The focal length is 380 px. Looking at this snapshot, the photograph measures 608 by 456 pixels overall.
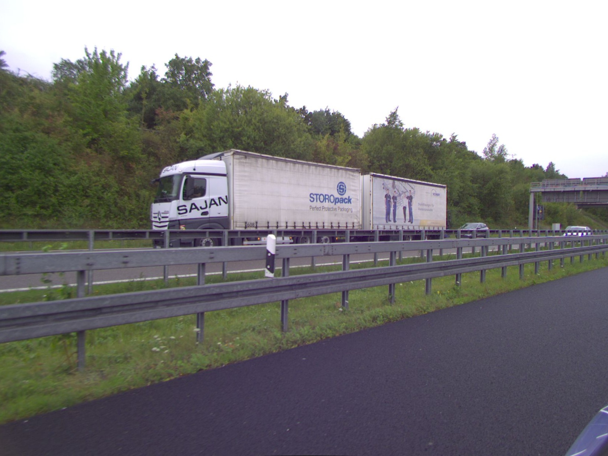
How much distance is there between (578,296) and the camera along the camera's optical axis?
26.2 feet

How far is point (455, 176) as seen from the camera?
48.6 meters

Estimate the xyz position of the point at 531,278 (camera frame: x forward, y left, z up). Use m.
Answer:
(10.42, -6.34, -1.36)

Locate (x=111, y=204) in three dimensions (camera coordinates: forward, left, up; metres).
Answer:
(25.41, 12.86, 1.52)

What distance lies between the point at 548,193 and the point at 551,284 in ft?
199

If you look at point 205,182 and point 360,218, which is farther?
point 360,218

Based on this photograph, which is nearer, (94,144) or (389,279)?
(389,279)

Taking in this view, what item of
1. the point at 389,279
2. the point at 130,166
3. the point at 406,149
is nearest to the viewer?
the point at 389,279

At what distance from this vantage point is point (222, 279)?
8.32 metres

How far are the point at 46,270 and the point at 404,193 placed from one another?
68.5 feet

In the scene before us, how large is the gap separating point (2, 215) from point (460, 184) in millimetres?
47580

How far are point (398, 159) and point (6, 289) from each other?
1800 inches

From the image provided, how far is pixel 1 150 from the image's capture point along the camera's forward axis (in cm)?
2190

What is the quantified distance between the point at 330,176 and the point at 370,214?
12.4 ft

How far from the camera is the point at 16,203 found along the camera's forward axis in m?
22.1

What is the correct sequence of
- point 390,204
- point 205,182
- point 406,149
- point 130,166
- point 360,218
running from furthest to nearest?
point 406,149
point 130,166
point 390,204
point 360,218
point 205,182

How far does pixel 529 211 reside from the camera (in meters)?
69.2

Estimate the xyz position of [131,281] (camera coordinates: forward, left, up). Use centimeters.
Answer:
(737, 334, -99)

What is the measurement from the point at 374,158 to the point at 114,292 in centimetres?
4561

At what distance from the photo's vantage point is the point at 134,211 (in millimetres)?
25611

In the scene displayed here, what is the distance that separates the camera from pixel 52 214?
23.1 m

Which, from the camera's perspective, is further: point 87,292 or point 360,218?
point 360,218

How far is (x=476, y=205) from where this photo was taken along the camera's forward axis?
53.8m
